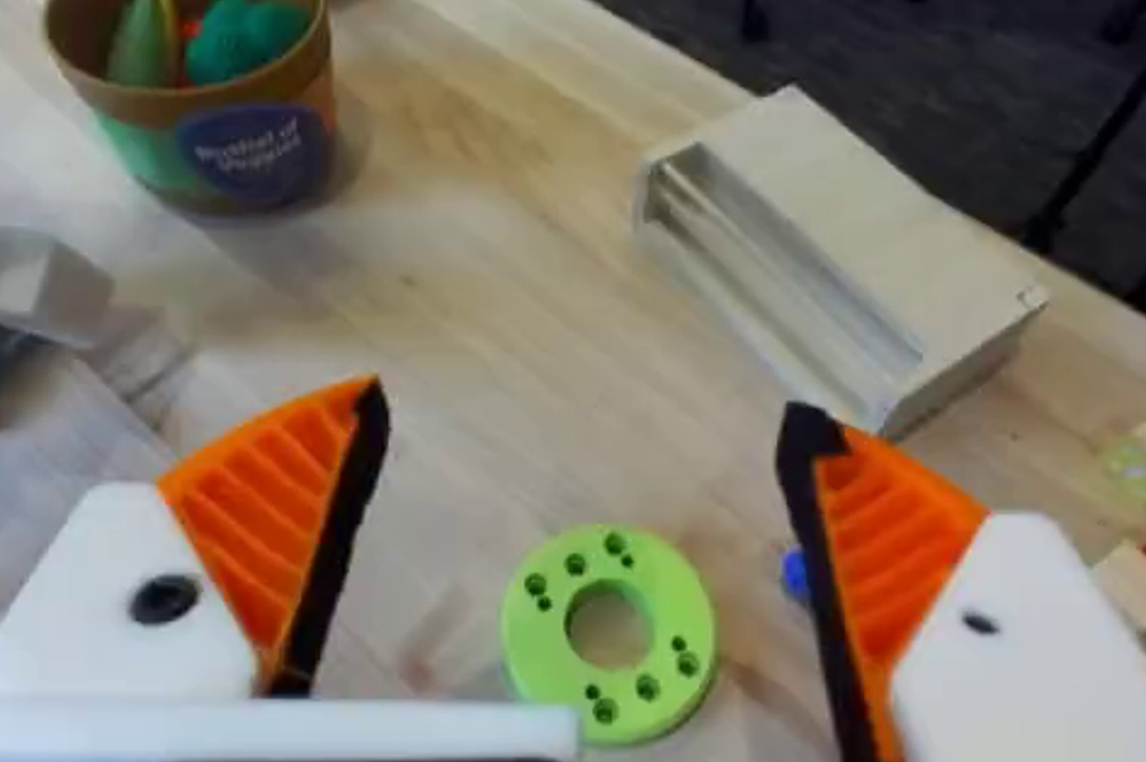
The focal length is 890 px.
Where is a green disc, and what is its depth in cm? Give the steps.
Position in the image: (637, 702)
Edges: (608, 525), (608, 743)
Apparent size = 743 − 525 = 218 px
True size ≈ 8.7 cm
Depth = focal length × true size / apparent size = 890 × 8.7 / 218 = 35.5 cm
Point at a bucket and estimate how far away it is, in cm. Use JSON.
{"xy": [222, 144], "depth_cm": 44.0}
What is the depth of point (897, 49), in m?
2.014
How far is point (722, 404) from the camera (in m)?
0.444
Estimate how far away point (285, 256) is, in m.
0.485
